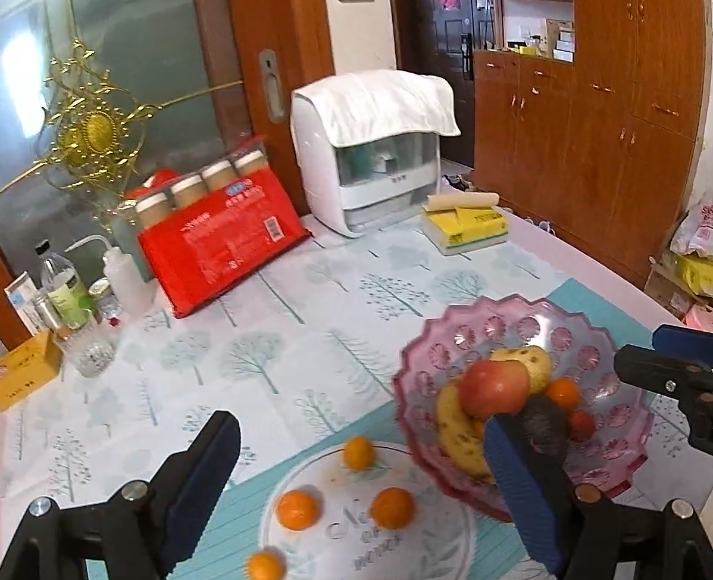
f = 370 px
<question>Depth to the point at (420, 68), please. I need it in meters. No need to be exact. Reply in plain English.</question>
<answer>Seen from the camera, the point at (420, 68) lies at a depth of 2.91 metres.</answer>
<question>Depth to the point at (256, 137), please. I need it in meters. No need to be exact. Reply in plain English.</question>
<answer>Seen from the camera, the point at (256, 137) lies at a depth of 0.64 metres.</answer>
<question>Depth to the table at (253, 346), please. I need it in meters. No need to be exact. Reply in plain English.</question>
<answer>Seen from the camera, the table at (253, 346) lies at a depth of 0.49 metres.</answer>
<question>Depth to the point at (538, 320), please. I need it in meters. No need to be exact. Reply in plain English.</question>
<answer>Seen from the camera, the point at (538, 320) lies at a depth of 0.41 metres.</answer>
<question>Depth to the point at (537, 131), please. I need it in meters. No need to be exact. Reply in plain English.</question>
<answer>Seen from the camera, the point at (537, 131) lies at a depth of 1.77 metres.</answer>
